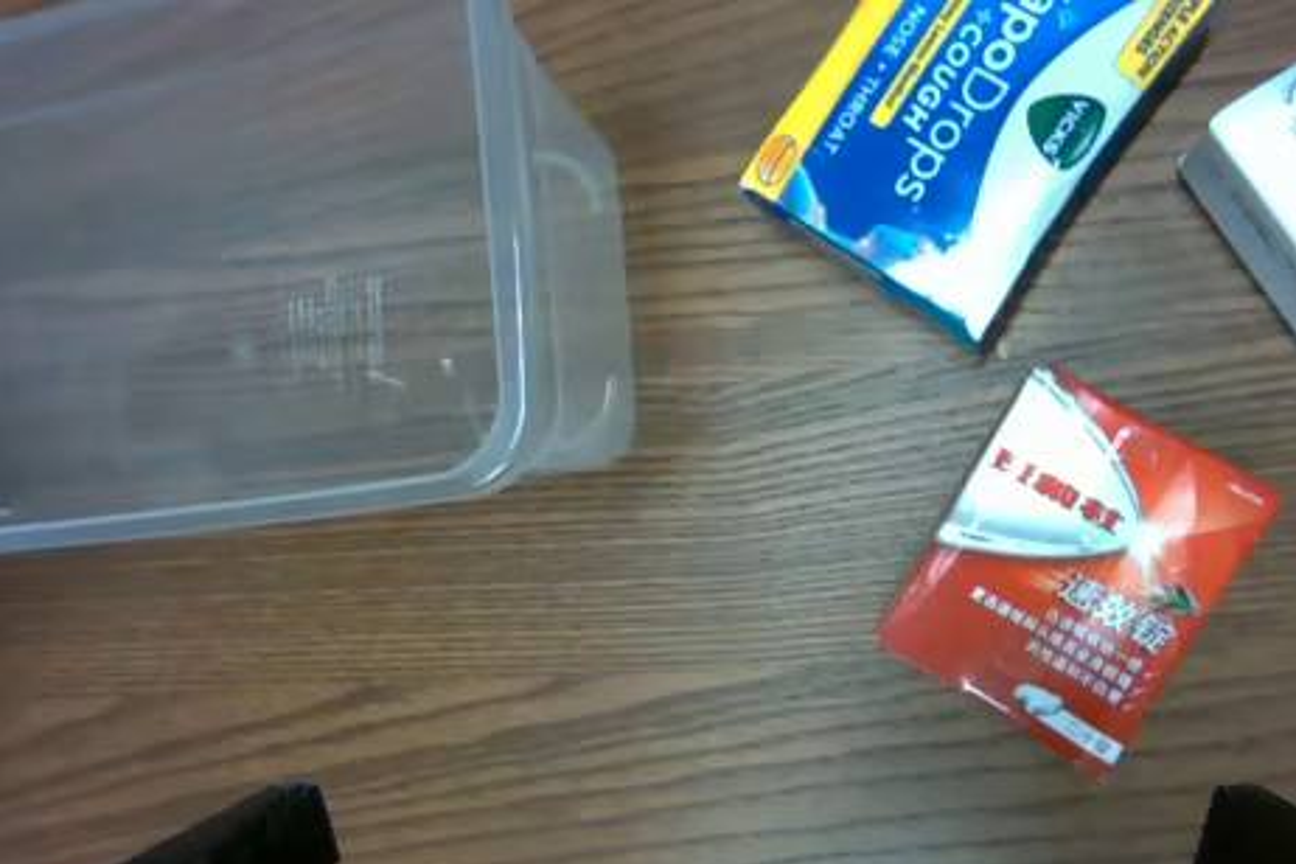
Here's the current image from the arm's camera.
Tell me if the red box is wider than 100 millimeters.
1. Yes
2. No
2. No
